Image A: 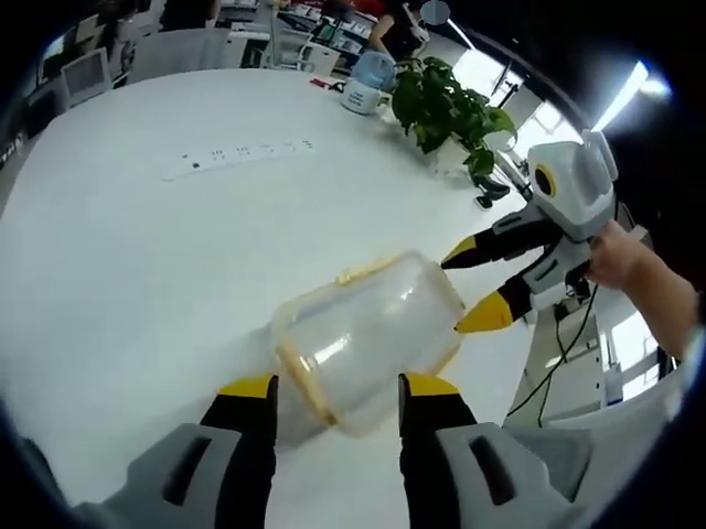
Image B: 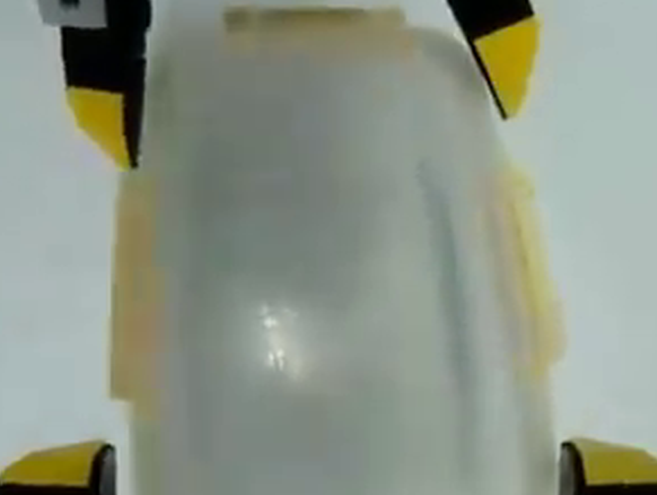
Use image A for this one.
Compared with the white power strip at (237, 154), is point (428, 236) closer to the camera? no
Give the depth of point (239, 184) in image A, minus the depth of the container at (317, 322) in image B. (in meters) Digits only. 0.086
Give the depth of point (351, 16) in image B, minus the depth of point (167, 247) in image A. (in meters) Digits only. 0.051
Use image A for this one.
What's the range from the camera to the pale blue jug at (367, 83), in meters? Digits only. 0.523
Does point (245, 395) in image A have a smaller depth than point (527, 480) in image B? yes
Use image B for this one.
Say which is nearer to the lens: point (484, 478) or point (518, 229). point (484, 478)
